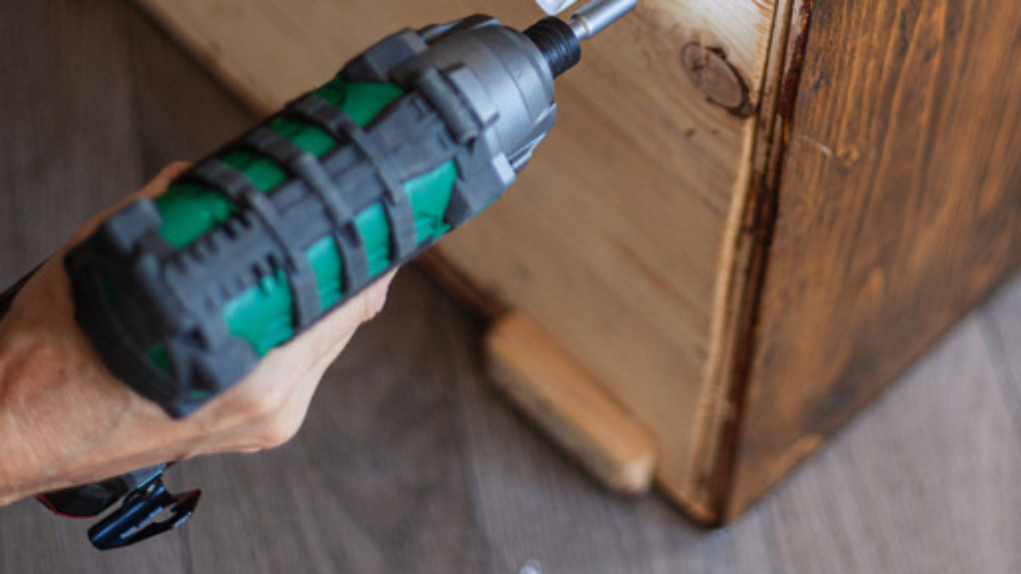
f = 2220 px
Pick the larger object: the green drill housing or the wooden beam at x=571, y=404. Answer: the green drill housing
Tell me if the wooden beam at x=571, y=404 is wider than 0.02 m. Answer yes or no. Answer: yes
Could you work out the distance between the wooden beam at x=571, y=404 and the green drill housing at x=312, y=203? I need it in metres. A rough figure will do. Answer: 0.40 m
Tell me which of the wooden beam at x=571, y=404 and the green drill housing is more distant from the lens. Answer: the wooden beam
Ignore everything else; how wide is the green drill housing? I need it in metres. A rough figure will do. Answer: 0.06 m
